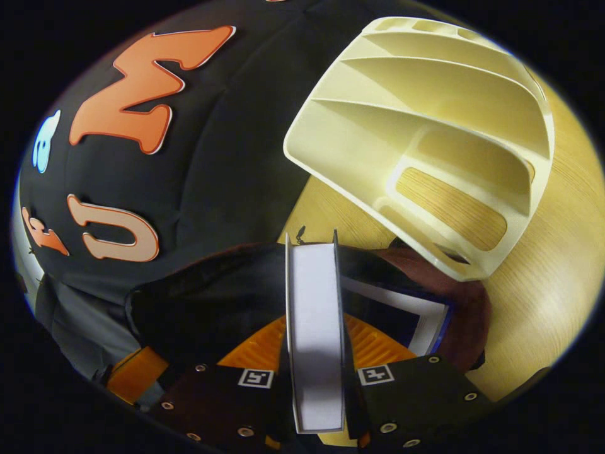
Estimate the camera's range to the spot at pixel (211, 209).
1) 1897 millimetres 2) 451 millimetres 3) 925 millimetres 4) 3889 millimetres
2)
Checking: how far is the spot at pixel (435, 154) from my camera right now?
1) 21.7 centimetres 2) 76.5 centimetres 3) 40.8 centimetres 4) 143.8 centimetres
1)
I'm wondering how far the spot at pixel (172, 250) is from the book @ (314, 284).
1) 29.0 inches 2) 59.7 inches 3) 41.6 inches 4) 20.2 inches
4)
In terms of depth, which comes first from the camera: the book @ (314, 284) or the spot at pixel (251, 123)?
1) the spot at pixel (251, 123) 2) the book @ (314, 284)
2)
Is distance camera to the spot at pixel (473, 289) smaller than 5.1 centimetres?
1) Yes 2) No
2)
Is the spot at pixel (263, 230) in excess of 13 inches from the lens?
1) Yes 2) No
1)
